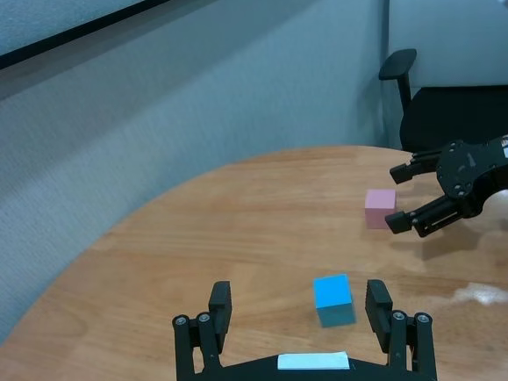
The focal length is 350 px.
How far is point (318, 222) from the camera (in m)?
0.403
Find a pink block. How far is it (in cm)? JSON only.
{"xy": [381, 199], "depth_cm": 36.1}
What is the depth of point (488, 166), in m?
0.281
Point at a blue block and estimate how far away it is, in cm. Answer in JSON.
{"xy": [332, 291], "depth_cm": 29.0}
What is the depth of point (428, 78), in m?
1.239
